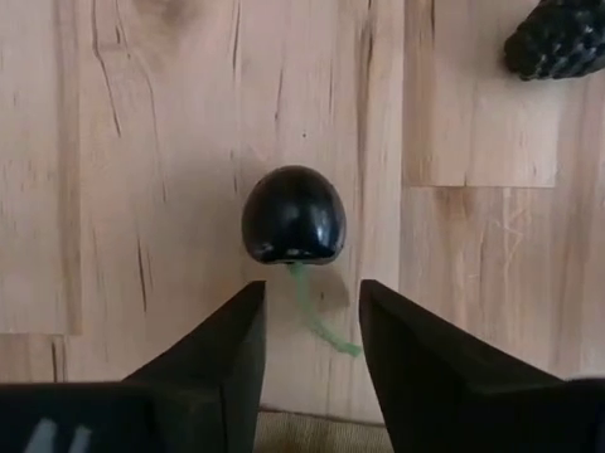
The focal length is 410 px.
Guess how far the bumpy dark berry at (x=574, y=37) is from the lens.
(1) 0.099 m (2) 0.204 m (3) 0.048 m
1
How far apart, point to point, are the glossy dark berry at (x=294, y=214) and the bumpy dark berry at (x=574, y=37)?
(1) 0.036 m (2) 0.078 m (3) 0.016 m (4) 0.172 m
2
Checking: how far is point (x=202, y=28) from my camera right now?
(1) 0.104 m (2) 0.168 m
1
How much distance separates the camera from the glossy dark berry at (x=294, y=214)?
(1) 0.092 m (2) 0.314 m (3) 0.170 m (4) 0.581 m
1
Estimate how far from the lens point (x=275, y=61) is.
(1) 0.106 m (2) 0.062 m (3) 0.183 m (4) 0.036 m
1
Compute the depth of point (x=323, y=312) in camera coordinates.
(1) 0.192 m (2) 0.561 m (3) 0.112 m (4) 0.328 m
3
What's the depth to point (x=276, y=32)?
(1) 0.106 m (2) 0.029 m (3) 0.055 m
1
